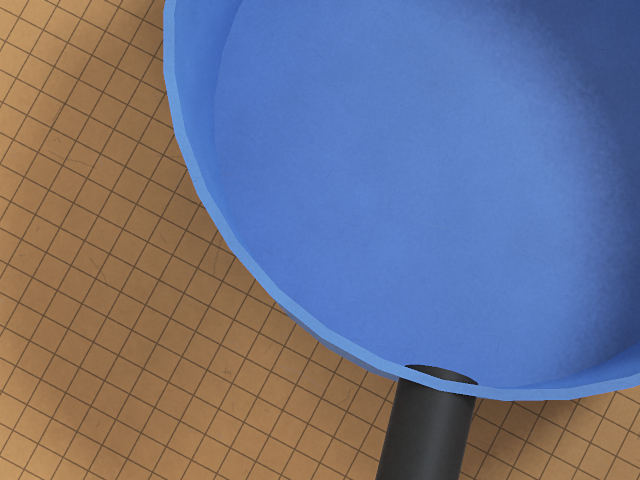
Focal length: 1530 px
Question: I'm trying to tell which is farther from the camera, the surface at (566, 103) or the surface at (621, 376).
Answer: The surface at (566, 103).

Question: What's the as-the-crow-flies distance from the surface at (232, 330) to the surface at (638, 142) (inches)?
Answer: 6.1 inches.

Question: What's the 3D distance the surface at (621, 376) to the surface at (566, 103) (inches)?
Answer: 5.5 inches.

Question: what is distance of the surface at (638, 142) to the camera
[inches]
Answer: 20.9 inches.

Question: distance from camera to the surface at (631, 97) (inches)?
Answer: 21.0 inches.

